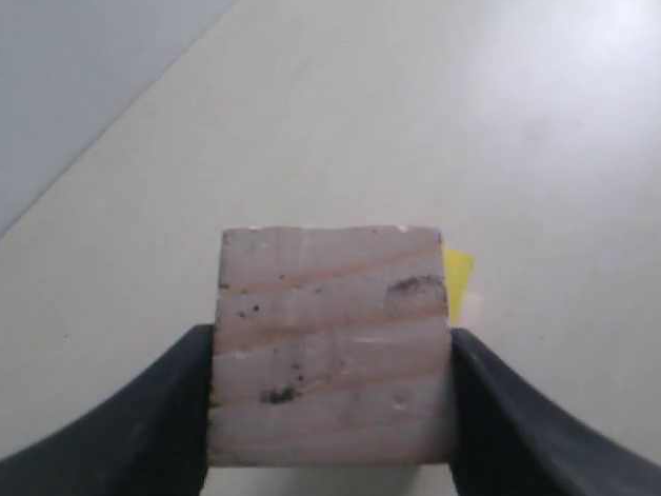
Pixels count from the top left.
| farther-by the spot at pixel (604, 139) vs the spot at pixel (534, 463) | 39.2 centimeters |
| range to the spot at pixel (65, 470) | 6.6 centimeters |
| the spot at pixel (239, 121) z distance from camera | 51.1 centimeters |
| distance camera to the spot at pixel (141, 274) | 43.4 centimeters |
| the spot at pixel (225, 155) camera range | 49.1 centimeters |
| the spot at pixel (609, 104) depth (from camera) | 48.5 centimeters |
